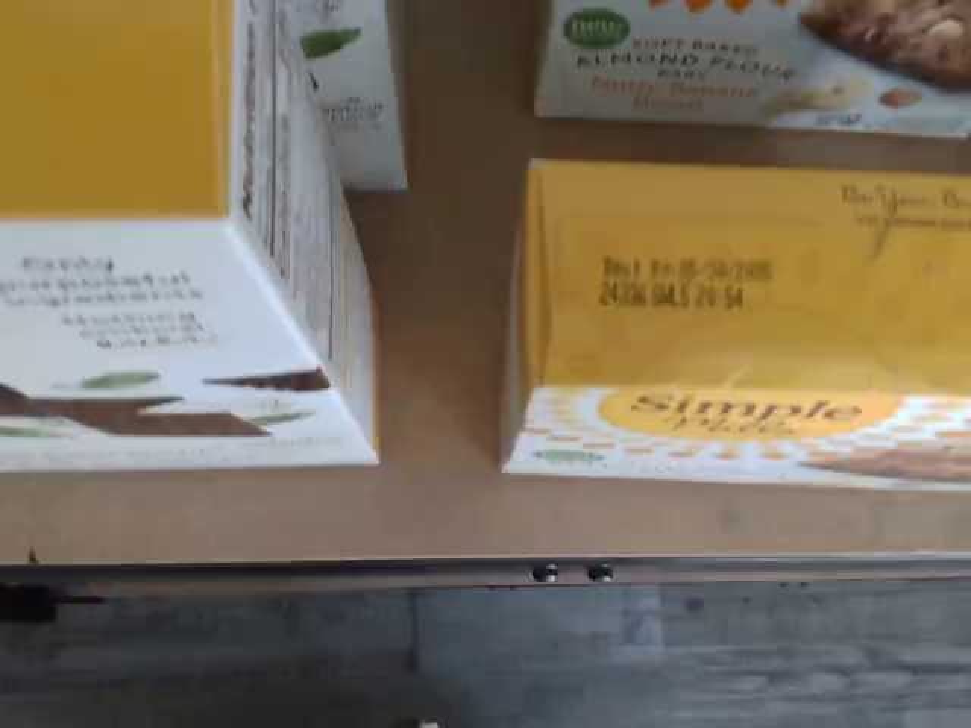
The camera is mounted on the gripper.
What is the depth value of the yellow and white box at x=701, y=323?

about 0.169 metres

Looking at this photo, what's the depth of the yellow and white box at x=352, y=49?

about 0.234 metres

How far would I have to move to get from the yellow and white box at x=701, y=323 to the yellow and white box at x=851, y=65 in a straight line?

about 0.163 metres

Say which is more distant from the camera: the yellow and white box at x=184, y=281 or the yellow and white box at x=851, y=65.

the yellow and white box at x=851, y=65

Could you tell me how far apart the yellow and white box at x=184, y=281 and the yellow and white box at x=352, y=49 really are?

about 0.137 metres

